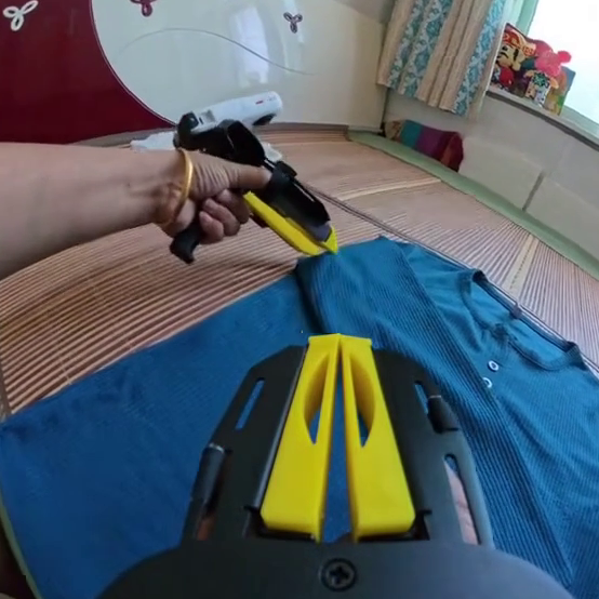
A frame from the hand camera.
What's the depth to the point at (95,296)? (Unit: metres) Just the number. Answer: 0.392
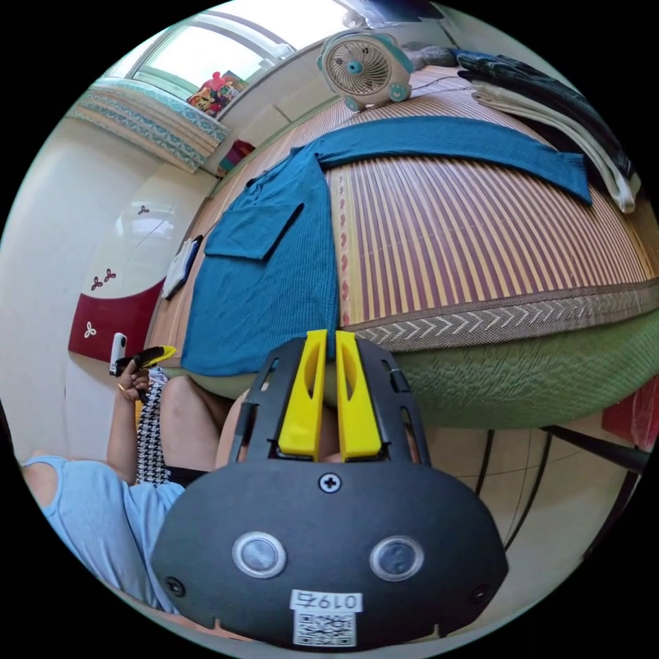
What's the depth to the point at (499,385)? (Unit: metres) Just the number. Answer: 0.132
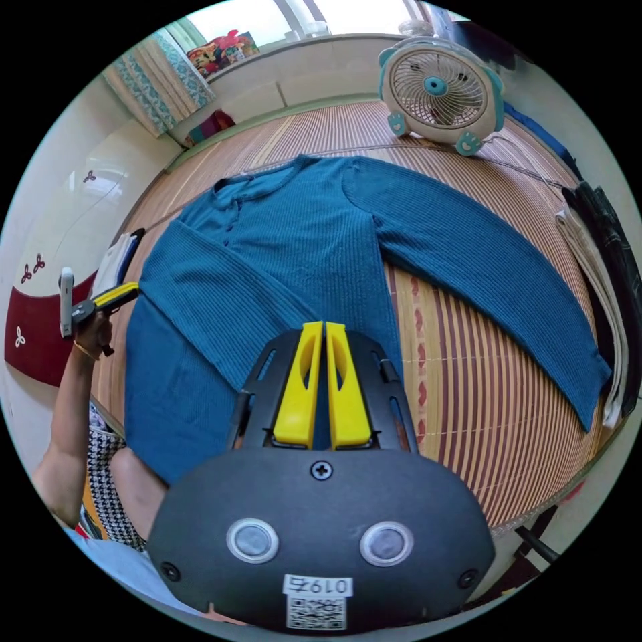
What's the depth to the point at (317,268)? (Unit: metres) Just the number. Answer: 0.251
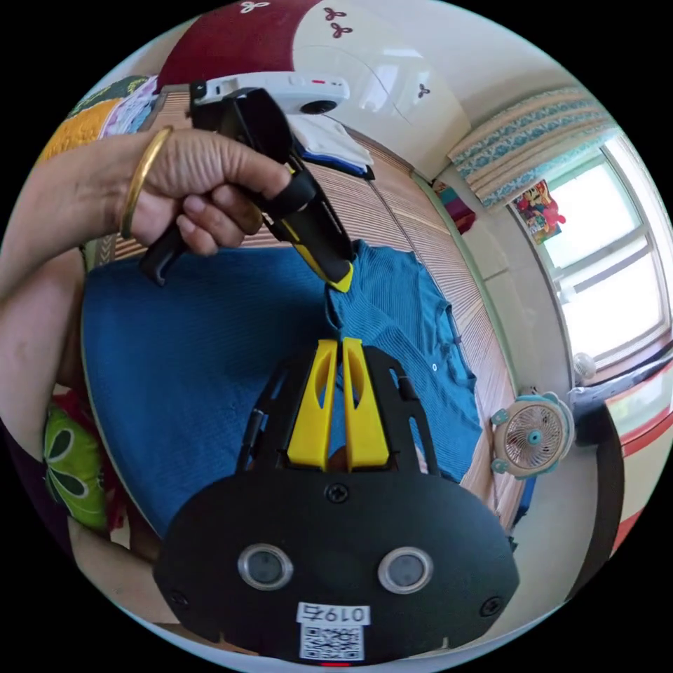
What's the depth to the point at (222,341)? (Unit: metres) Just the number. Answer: 0.215
